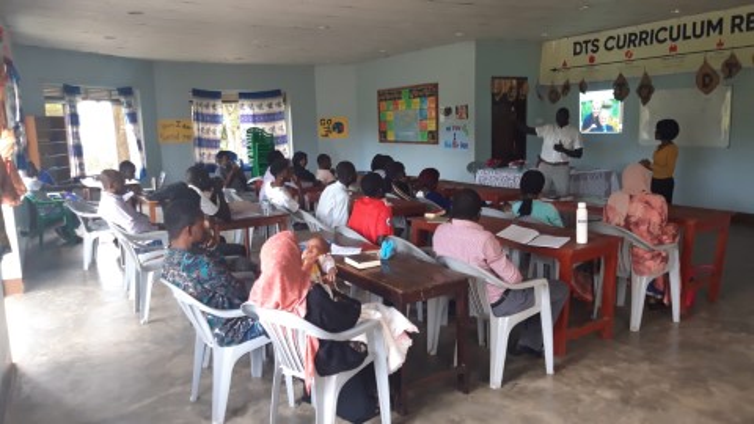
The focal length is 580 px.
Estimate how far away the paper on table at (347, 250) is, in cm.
323.4
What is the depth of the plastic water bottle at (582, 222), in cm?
328.5
